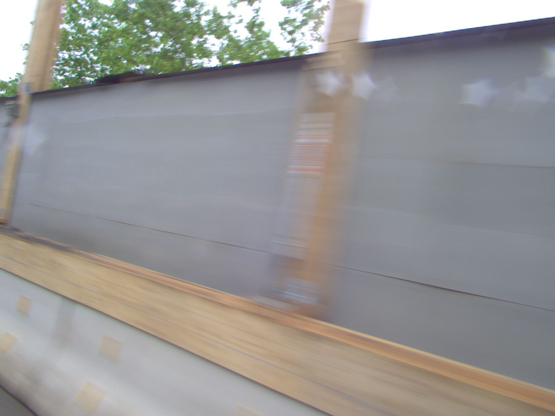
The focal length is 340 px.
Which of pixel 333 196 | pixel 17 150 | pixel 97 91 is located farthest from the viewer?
pixel 17 150

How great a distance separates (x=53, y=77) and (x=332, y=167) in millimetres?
4219

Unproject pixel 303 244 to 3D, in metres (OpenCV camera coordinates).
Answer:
(0.17, 0.21, 2.09)

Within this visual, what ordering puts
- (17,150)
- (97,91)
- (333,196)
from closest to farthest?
(333,196) < (97,91) < (17,150)

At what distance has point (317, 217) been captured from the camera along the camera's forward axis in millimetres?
2101

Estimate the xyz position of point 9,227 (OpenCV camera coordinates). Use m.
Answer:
(-2.67, 0.19, 3.42)

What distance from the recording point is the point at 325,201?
2.07 meters

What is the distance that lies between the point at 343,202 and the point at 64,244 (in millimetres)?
2877

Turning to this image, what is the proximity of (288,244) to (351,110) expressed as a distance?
87 cm

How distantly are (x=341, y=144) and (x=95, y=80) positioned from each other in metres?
2.69

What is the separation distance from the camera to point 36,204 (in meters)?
3.81

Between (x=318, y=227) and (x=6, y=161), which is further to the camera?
(x=6, y=161)

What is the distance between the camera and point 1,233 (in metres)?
3.25

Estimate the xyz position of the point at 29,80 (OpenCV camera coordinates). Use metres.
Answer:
(-2.99, -1.49, 4.19)

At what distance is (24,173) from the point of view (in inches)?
159

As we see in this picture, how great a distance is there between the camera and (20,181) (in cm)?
406

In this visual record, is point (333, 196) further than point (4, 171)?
No

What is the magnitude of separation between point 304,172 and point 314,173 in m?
0.14

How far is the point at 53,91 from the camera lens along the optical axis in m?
3.91

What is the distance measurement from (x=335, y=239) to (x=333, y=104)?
2.58ft

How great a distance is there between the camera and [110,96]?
3.33 metres

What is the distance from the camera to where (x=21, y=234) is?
3171mm

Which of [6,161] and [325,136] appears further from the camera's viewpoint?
[6,161]
